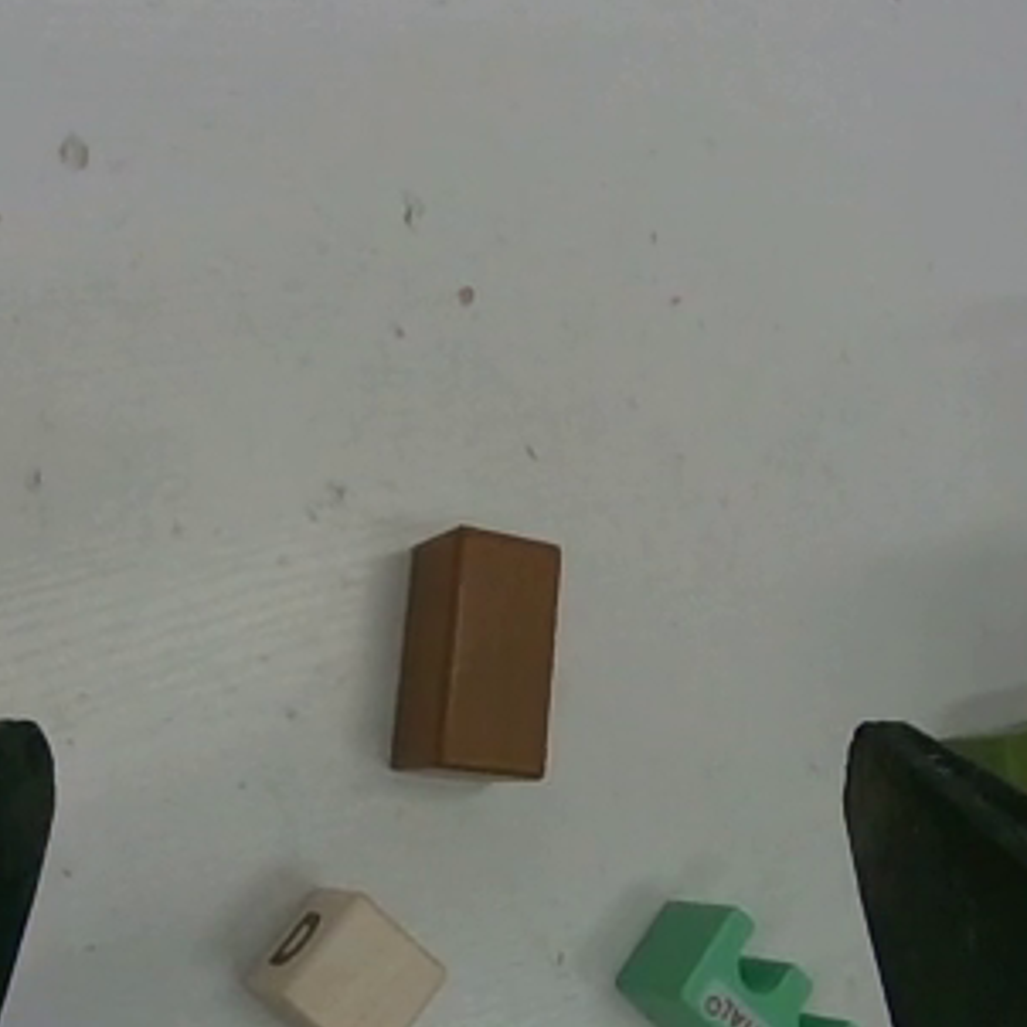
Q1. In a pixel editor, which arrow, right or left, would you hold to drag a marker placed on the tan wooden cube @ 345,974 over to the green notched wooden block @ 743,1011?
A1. right

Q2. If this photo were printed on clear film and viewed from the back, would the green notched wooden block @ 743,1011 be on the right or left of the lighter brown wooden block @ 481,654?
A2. left

